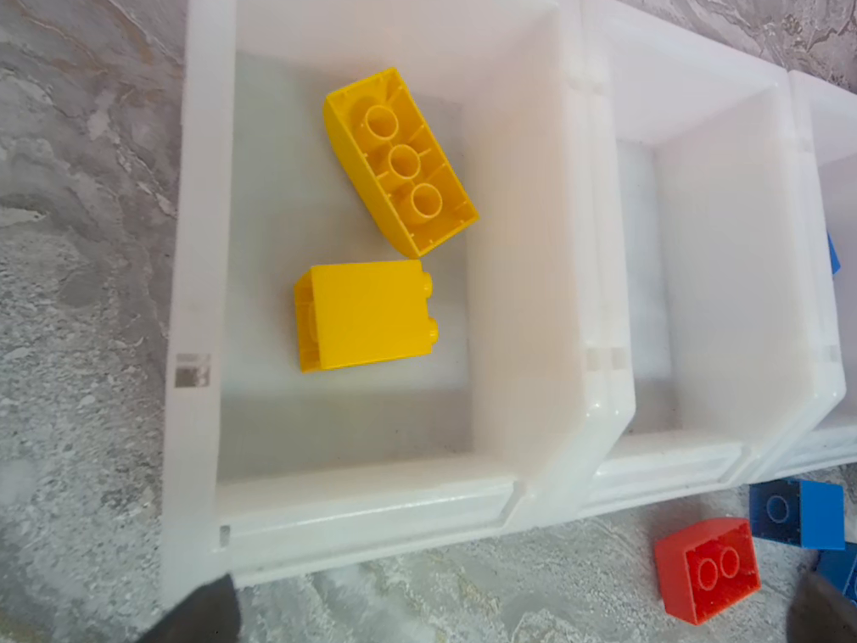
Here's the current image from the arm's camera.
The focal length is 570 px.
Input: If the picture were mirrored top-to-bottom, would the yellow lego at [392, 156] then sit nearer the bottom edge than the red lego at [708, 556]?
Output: Yes.
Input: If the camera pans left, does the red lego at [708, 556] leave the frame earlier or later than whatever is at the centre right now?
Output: Earlier.
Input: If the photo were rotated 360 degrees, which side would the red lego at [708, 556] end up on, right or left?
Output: Right.
